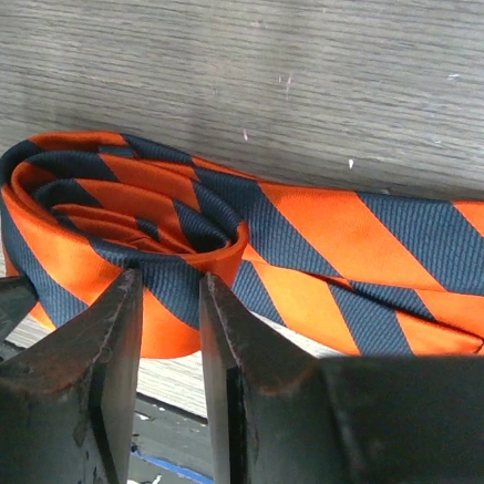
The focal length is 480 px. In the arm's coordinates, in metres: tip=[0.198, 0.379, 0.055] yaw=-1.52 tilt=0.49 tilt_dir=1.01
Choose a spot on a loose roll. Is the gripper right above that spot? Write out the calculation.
Loose roll: at (125, 218)
Going straight down, the gripper lands at: (169, 282)
Error right in the image ~ -0.021 m
Error up in the image ~ 0.011 m
Image right, in the arm's axes = (cos(yaw), sin(yaw)) = (cos(-1.52), sin(-1.52)) = (0.051, -0.999)
Image up, in the arm's axes = (-sin(yaw), cos(yaw)) = (0.999, 0.051)
Move = error right * image right + error up * image up = -0.021 * (0.051, -0.999) + 0.011 * (0.999, 0.051) = (0.010, 0.022) m
New position = tip + move = (0.198, 0.379) + (0.010, 0.022) = (0.208, 0.401) m
Distance to move = sqrt(0.010**2 + 0.022**2) = 0.024 m
Lined up (within 0.02 m)? 0.024 >= 0.02, so no
